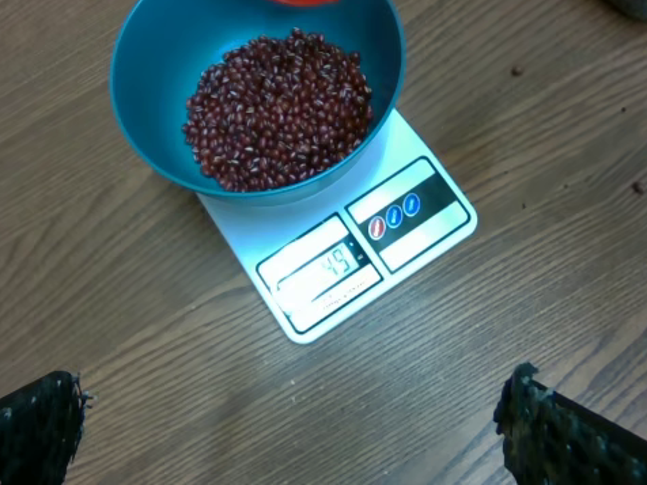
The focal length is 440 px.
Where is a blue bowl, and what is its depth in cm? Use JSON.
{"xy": [181, 30], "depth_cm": 29.3}
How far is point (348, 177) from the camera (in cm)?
30.7
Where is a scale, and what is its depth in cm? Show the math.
Location: (326, 247)
Opposite edges: (247, 274), (434, 154)
Apparent size = sqrt((434 - 247)^2 + (274 - 154)^2) = 222 px
Real size ≈ 15.3 cm
Depth = focal length * real size / apparent size = 440 * 15.3 / 222 = 30.3 cm
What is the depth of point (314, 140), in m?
0.276
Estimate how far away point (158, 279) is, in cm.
32.6
